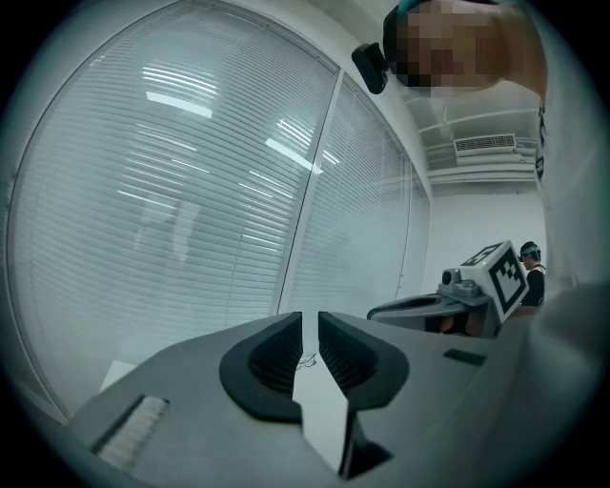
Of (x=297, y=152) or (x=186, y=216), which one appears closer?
(x=186, y=216)

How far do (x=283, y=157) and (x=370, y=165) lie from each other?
552 mm

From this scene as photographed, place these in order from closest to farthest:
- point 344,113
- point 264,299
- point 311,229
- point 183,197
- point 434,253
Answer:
point 183,197, point 264,299, point 311,229, point 344,113, point 434,253

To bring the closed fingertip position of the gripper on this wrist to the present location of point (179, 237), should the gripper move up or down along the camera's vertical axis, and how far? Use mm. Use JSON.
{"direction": "up", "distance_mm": 67}

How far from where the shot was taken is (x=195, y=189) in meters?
0.300

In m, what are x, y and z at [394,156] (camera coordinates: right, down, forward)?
(0.688, -0.677, 0.921)

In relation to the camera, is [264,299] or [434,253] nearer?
[264,299]

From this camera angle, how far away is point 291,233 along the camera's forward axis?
0.478 metres

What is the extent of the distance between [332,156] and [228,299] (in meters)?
0.658

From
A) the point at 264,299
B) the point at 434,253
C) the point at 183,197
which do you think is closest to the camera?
the point at 183,197

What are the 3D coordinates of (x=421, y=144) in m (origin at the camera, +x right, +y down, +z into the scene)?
(1.646, -1.410, 1.470)

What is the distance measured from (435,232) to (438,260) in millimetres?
400

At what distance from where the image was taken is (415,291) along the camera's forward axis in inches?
54.66

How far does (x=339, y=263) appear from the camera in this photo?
0.614 meters

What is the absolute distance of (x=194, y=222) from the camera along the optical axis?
309mm

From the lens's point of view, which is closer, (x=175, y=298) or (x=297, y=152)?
(x=175, y=298)

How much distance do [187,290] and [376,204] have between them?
36.41 inches

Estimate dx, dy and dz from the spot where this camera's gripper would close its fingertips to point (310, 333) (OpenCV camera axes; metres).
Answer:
(0.010, 0.325, 0.438)

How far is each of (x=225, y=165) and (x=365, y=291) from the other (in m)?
0.845

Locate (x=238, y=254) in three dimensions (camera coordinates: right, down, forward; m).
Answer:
(-0.190, 0.030, 0.385)

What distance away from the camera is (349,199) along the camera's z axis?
0.629 metres

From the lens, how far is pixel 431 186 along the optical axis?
1693mm

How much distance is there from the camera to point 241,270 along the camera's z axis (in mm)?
391

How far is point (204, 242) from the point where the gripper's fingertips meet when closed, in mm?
350

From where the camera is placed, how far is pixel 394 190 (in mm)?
904

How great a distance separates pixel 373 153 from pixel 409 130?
112.2 centimetres

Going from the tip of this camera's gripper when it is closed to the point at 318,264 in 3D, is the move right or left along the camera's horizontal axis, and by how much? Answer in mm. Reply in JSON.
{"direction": "right", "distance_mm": 42}
